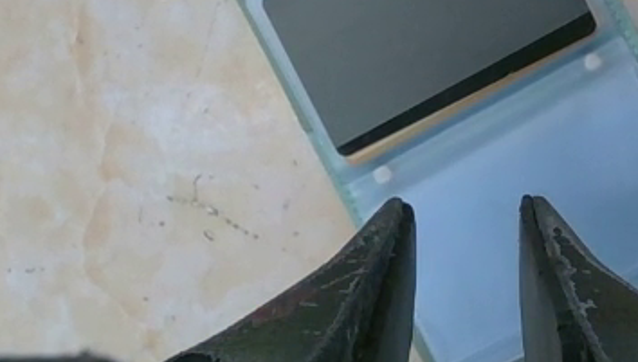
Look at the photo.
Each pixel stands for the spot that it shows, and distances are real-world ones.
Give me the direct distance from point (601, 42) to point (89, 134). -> approximately 17 centimetres
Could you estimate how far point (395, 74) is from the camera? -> approximately 23 centimetres
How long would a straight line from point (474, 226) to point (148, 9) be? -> approximately 13 centimetres
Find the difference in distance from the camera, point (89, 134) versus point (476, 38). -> approximately 5 centimetres
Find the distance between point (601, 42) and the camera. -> approximately 21 centimetres
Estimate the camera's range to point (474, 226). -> approximately 23 centimetres
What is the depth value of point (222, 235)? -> approximately 26 centimetres
